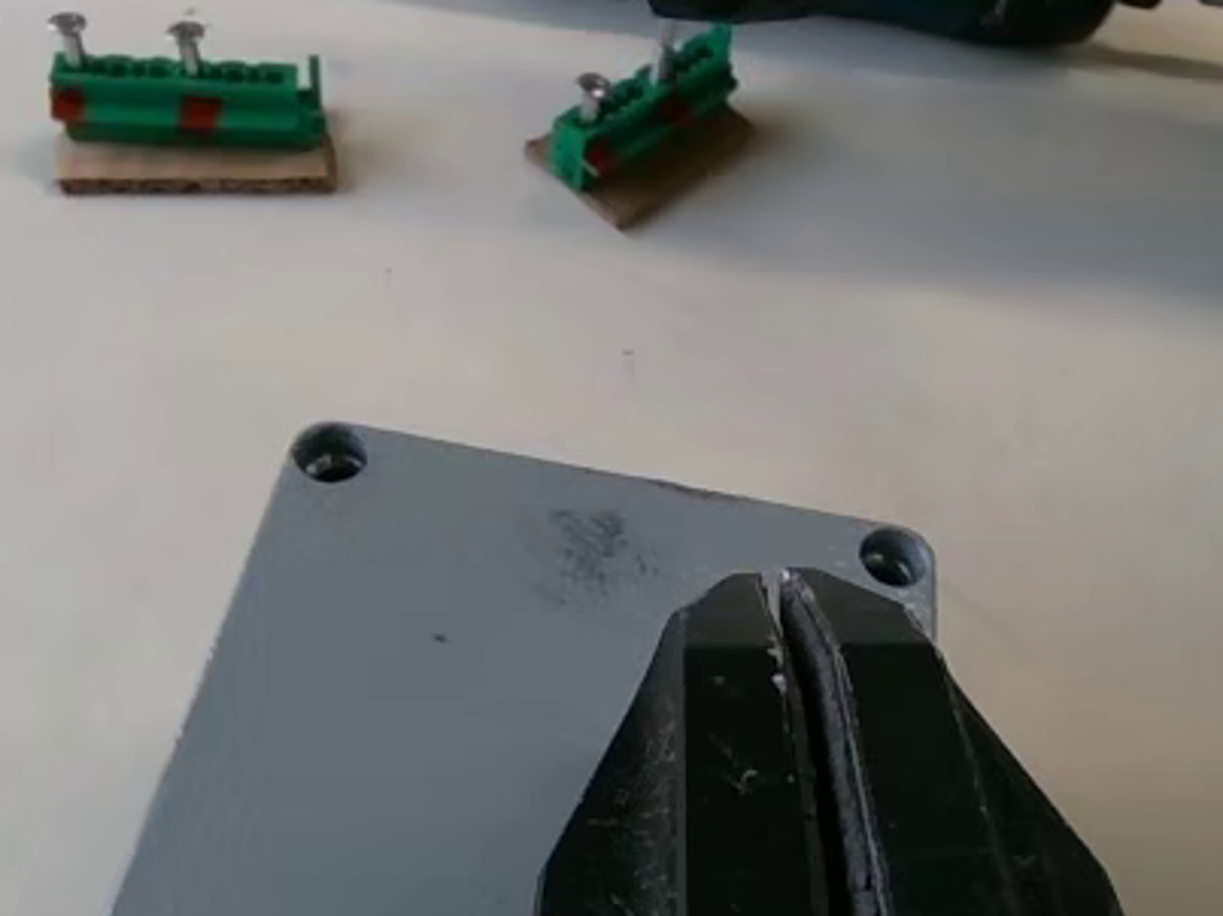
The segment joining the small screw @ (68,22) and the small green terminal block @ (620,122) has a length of ten centimetres.
